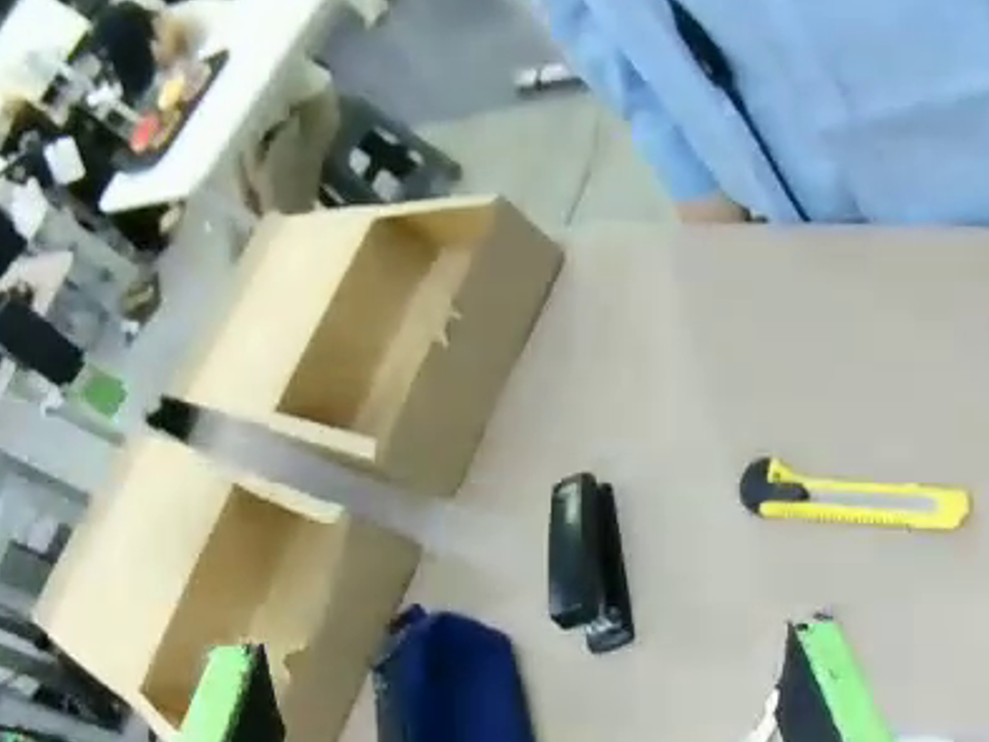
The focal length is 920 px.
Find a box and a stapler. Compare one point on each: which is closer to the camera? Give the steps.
Box: at (373, 333), depth ≈ 88.8 cm
Stapler: at (585, 534), depth ≈ 57.9 cm
Depths: 57.9 < 88.8
Closer to the camera: stapler
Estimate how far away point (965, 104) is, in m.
0.459
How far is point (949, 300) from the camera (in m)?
0.513
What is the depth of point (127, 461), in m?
0.934
